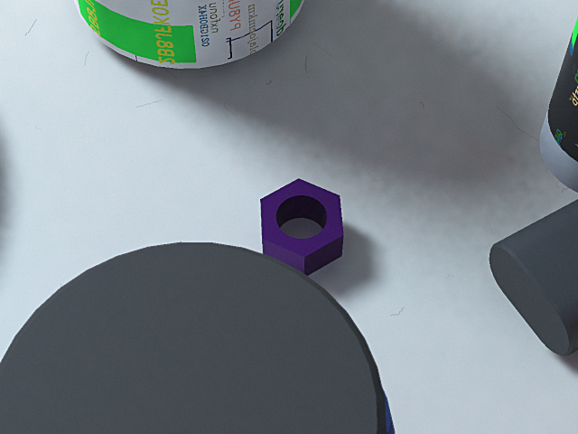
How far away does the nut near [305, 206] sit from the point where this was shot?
approximately 367mm

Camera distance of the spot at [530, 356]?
approximately 346mm

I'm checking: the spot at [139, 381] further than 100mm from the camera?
yep

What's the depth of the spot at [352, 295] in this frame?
approximately 357mm

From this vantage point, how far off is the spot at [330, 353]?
approximately 232mm

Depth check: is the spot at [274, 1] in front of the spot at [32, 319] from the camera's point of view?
nope

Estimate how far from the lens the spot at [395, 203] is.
approximately 376mm

